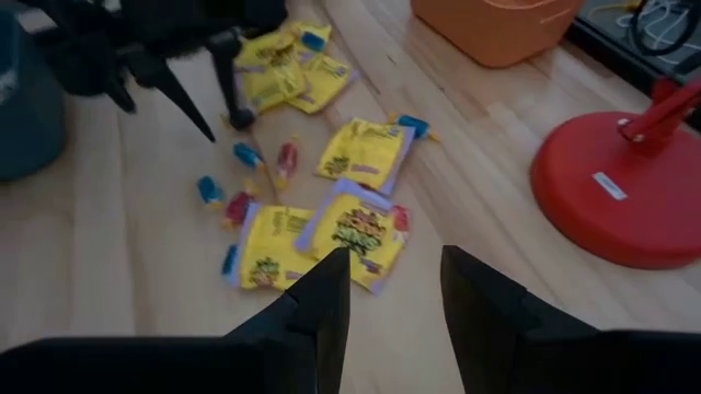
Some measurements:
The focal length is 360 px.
Sideways, where's the packet located at <358, 222> compared to the fingertips in m? Answer in a sentence.
Answer:
For the fingers to line up with the packet located at <358, 222>, the hand should shift 0.007m to the left.
How much does the wrist need to advance for the fingertips to be even with the packet located at <358, 222> in m? Answer in a sentence.
Answer:
Along the gripper's pointing direction, the packet located at <358, 222> lies ahead of the fingertips by 0.171m.
